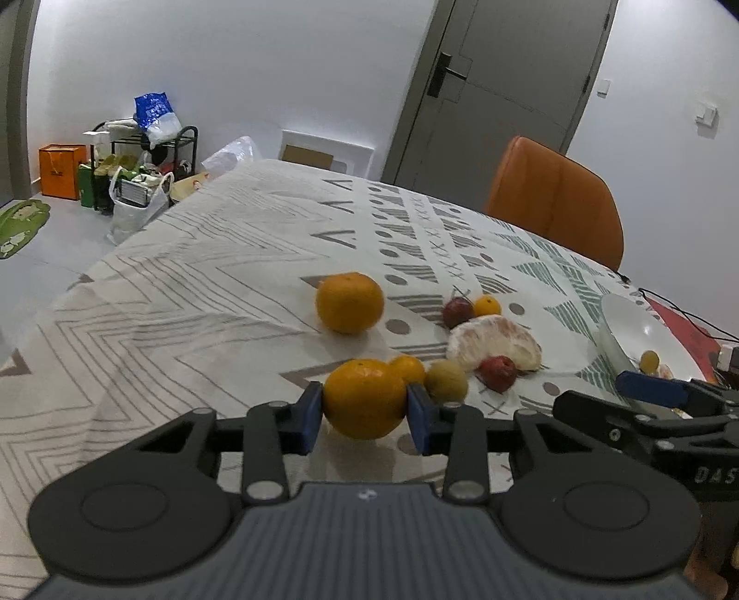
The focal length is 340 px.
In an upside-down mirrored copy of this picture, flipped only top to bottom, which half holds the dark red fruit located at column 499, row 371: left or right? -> right
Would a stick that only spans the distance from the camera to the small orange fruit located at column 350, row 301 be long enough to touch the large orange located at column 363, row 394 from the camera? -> yes
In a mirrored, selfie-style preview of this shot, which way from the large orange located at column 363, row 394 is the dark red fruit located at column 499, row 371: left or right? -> left
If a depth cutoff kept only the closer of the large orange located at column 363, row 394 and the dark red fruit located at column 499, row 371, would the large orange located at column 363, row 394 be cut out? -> no
